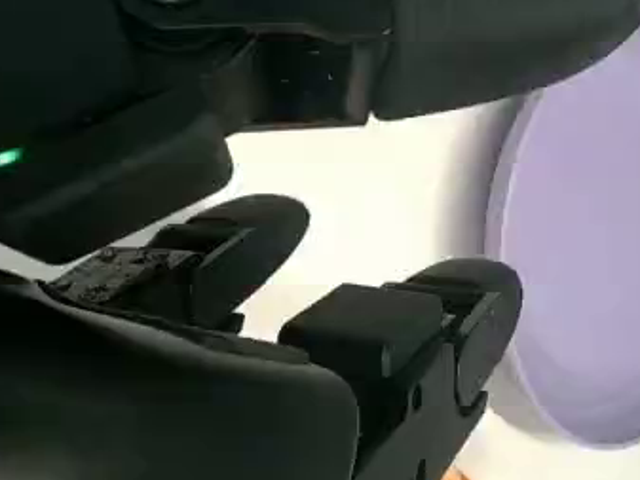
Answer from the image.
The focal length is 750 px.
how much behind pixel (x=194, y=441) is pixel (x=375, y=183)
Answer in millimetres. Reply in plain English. About 208 millimeters further away.
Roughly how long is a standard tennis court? A standard tennis court is about 23.8 metres (78 feet) long.
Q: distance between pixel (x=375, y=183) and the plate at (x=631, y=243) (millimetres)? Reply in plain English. The distance is about 163 millimeters.
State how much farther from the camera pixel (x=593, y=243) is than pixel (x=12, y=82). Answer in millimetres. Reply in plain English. I'd say 271 millimeters.
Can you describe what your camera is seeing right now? Black robotic fingers fill much of the view, with a small green light glowing at the left. Behind them is a bright, whitish surface, and a round, pale purple plate-like object is partly visible on the right.
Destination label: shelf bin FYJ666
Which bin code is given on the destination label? FYJ666
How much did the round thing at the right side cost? I can't tell its price from the photo
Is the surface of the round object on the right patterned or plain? Plain, with no pattern
